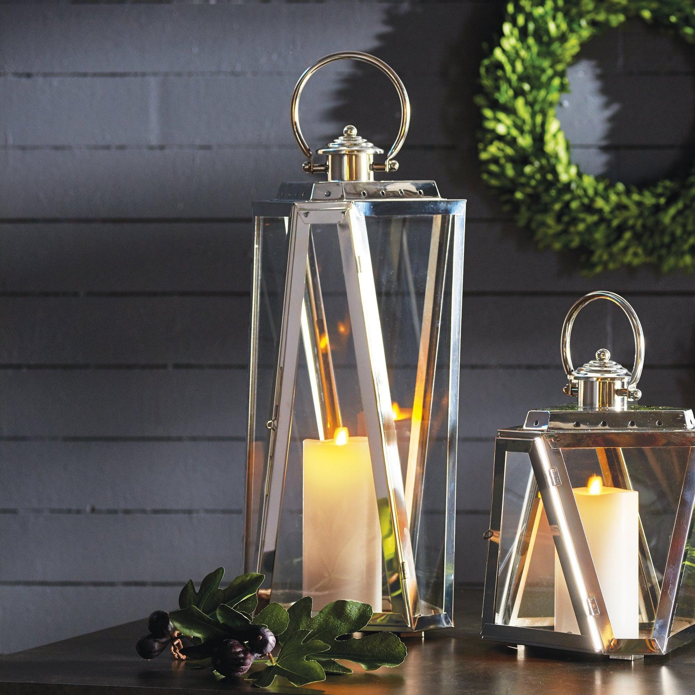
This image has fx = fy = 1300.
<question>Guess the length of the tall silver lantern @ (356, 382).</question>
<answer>0.6 m.</answer>
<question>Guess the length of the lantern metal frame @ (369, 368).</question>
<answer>0.4 m.</answer>
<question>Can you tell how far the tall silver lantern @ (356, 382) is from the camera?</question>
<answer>1.3 m.</answer>
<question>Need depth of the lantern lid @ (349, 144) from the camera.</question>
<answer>1.3 m.</answer>
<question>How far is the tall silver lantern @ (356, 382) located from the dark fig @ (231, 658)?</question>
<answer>0.3 m.</answer>
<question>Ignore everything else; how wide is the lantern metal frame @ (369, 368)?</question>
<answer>0.2 m.</answer>
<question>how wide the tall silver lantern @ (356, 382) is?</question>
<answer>0.2 m.</answer>
